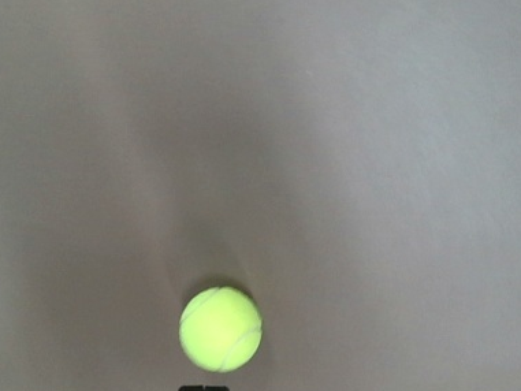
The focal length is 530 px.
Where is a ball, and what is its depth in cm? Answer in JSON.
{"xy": [220, 323], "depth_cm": 39.8}
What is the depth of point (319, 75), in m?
0.41
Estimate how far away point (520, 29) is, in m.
0.38
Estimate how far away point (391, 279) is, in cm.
42.7
